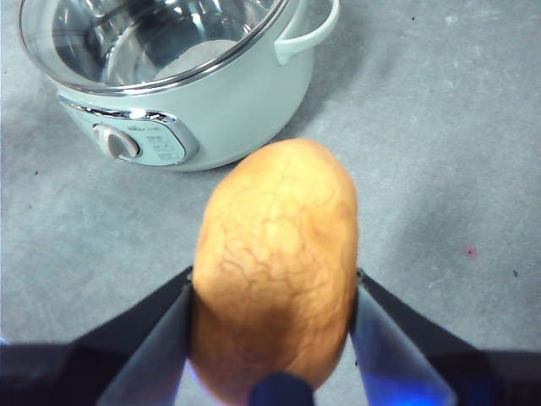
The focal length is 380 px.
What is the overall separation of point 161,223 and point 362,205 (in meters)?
0.196

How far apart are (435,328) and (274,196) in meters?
0.051

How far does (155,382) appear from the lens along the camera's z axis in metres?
0.089

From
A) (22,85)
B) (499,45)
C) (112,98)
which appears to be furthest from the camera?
(22,85)

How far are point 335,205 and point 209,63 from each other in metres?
0.201

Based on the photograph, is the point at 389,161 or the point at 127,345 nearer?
the point at 127,345

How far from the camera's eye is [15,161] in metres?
0.435

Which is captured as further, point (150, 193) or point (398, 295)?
point (150, 193)

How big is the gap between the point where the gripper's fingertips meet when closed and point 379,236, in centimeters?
22.5

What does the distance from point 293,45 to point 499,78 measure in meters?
0.229

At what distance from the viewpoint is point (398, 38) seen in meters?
0.424

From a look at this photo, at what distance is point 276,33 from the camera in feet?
0.951

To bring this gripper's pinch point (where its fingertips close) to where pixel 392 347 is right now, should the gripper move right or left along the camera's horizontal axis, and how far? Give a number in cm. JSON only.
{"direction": "right", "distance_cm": 2.8}

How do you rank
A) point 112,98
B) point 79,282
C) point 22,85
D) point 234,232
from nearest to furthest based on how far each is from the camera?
point 234,232
point 112,98
point 79,282
point 22,85

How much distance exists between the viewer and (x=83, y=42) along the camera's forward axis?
14.43 inches

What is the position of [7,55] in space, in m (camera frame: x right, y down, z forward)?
(-0.364, -0.197, 0.512)

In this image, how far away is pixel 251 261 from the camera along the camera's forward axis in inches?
3.75

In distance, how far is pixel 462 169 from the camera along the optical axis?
35.2 cm

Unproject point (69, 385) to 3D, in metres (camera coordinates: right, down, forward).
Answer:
(-0.030, 0.027, 0.056)

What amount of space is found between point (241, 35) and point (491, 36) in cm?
27.1

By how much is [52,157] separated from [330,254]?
0.428m

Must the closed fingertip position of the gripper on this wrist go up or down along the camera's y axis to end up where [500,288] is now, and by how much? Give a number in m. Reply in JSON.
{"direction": "down", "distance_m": 0.044}

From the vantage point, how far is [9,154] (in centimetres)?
44.0

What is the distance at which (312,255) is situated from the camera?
0.097m

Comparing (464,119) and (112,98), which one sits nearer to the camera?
(112,98)

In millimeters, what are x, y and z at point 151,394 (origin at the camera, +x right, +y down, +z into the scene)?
(-29, 44, 88)

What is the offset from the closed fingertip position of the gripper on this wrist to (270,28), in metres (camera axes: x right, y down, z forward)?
(-0.005, -0.154, 0.148)
